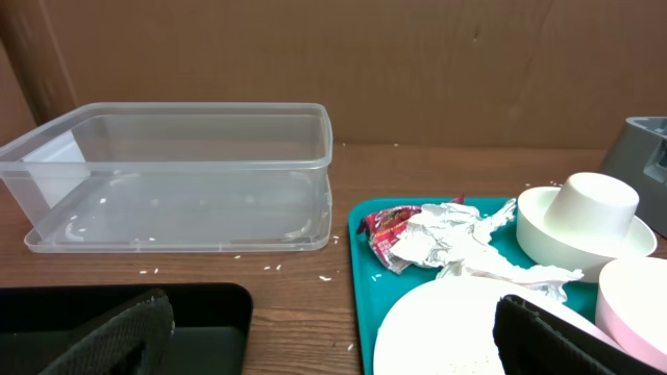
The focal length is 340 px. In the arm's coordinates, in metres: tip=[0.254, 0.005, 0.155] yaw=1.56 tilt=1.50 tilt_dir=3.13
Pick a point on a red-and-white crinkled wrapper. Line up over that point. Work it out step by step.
Red-and-white crinkled wrapper: pixel (383, 224)
Spot straight below the gripper: below the picture
Offset right in the picture ~ 0.058 m
Offset up in the picture ~ 0.228 m
Picture right, in the arm's axes = (cos(yaw), sin(yaw)) = (cos(1.56), sin(1.56)) = (0.011, 1.000)
Picture up, in the arm's axes = (-sin(yaw), cos(yaw)) = (-1.000, 0.011)
Move = offset right * picture right + offset up * picture up = 0.058 * (0.011, 1.000) + 0.228 * (-1.000, 0.011) = (-0.227, 0.061) m
Goal = tip + move = (0.254, 0.005) + (-0.227, 0.061) = (0.027, 0.066) m
Distance to move = sqrt((-0.227)**2 + 0.061**2) = 0.235 m
Lined up already (within 0.02 m)? 0.235 >= 0.02, so no
